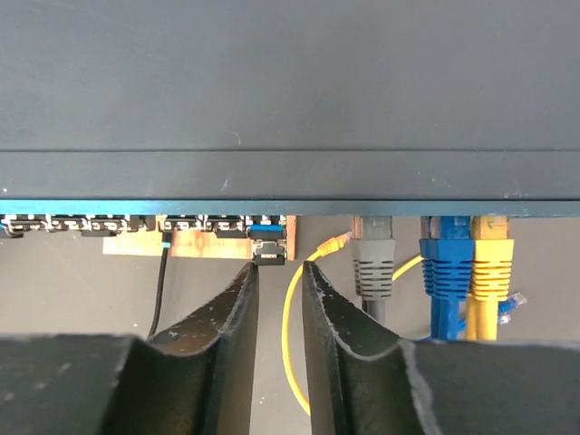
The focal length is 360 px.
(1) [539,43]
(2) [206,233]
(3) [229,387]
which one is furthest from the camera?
(2) [206,233]

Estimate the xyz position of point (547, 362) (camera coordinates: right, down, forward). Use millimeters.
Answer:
(25, 14, 34)

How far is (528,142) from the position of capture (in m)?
0.112

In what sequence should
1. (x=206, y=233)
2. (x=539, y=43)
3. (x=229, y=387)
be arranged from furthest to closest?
(x=206, y=233) → (x=539, y=43) → (x=229, y=387)

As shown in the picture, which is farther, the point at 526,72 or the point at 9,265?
the point at 9,265

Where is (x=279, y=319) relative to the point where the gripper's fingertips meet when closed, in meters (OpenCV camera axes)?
(-0.008, 0.091, 0.252)

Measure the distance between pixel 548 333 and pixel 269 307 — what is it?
0.306 meters

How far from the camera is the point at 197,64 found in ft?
0.372

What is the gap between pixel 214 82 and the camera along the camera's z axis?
11.3cm

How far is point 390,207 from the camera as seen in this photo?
11.3 centimetres

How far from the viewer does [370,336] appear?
0.244ft

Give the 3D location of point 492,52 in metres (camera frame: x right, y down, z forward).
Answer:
(0.064, -0.053, 0.112)

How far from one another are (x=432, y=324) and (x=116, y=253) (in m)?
0.376

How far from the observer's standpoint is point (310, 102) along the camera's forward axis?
0.370 feet

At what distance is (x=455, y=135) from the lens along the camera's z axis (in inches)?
4.42

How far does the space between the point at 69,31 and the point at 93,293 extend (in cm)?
37.2

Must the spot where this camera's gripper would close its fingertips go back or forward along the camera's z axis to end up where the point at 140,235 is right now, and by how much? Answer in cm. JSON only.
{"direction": "forward", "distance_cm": 26.1}

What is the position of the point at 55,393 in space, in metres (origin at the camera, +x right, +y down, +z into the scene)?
(-0.021, 0.015, 0.031)

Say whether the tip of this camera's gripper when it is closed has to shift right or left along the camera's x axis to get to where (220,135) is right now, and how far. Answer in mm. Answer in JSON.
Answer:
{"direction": "left", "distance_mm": 18}

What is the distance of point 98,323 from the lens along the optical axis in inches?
16.27

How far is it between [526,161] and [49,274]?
0.485 meters

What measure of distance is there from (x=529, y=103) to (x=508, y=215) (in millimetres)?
36

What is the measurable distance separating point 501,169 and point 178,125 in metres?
0.104

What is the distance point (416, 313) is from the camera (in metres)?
0.392

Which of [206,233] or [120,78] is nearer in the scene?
[120,78]

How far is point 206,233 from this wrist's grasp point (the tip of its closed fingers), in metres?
0.271

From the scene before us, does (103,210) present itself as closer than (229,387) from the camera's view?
No
